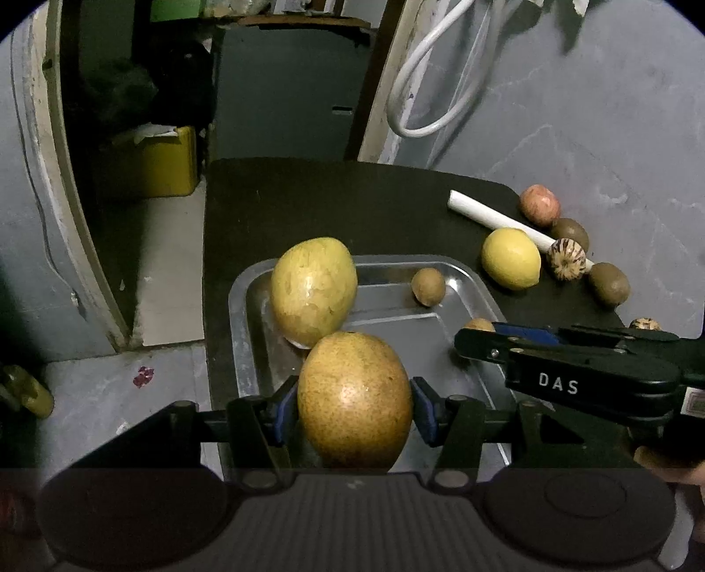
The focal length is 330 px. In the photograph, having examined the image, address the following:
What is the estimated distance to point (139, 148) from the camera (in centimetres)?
109.2

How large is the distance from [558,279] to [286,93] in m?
0.885

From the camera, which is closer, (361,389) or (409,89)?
(361,389)

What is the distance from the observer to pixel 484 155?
1.846 feet

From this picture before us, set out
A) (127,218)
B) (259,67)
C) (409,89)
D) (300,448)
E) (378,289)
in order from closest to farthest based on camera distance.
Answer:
(300,448) < (378,289) < (409,89) < (259,67) < (127,218)

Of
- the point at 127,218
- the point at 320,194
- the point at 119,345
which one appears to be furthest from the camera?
the point at 127,218

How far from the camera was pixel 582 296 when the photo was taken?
0.352 meters

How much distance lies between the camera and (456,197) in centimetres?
36.2

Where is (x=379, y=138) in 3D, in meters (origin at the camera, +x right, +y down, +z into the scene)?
(0.048, -0.370, 0.677)

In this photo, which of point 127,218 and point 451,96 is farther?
point 127,218

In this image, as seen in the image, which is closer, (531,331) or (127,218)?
(531,331)

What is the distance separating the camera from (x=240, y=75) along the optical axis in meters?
0.720

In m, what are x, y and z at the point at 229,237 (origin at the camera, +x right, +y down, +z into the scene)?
(-0.108, -0.054, 0.258)

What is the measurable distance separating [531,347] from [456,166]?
0.605 meters

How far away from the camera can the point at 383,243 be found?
30.1cm

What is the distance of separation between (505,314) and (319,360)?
21.3 cm

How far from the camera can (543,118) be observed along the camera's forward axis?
0.418 m

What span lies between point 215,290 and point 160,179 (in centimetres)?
145.7

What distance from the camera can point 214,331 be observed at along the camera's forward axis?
0.200 metres

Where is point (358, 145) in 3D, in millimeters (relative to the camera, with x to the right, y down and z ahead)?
(1, -375, 724)

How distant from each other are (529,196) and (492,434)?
43.5cm

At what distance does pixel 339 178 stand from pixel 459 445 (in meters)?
0.341

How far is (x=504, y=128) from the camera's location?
19.77 inches
